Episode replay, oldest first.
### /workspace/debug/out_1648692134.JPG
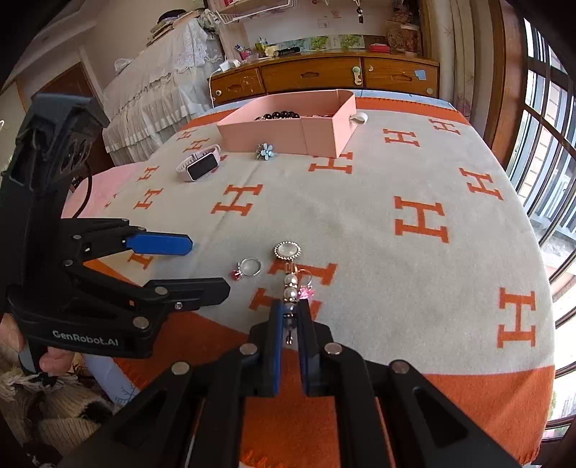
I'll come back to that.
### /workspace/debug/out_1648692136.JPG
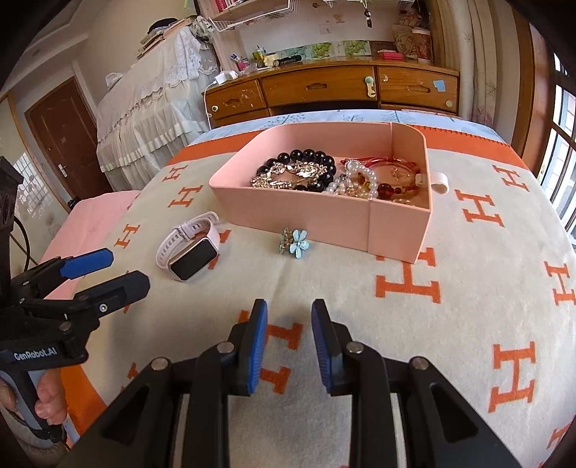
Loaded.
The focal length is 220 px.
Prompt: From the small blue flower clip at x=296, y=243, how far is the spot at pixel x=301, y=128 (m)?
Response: 0.151m.

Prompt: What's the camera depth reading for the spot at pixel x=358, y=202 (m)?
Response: 0.120m.

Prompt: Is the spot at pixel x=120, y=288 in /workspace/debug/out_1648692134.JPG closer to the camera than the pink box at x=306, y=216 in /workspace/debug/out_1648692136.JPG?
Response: Yep.

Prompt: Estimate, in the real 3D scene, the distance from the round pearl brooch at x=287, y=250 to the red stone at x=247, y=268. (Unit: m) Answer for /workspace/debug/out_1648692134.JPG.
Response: 0.033m.

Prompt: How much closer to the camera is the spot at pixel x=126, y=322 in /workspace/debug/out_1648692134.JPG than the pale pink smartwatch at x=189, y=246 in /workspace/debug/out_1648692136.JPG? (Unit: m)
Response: 0.099m.

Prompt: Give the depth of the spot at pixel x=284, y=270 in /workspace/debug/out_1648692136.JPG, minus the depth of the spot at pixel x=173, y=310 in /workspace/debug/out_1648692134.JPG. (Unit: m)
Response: 0.056m.

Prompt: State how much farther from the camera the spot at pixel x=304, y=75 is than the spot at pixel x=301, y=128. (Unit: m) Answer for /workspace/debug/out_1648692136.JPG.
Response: 0.467m.

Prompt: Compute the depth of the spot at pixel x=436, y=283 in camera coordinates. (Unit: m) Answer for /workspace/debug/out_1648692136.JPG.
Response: 0.122m.

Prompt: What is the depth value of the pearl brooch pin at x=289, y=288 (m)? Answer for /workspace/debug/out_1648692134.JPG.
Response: 0.132m.

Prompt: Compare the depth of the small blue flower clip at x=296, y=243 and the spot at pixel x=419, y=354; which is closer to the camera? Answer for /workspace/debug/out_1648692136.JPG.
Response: The spot at pixel x=419, y=354.

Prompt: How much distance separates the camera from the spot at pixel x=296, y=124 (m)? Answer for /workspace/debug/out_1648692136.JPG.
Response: 0.225m.

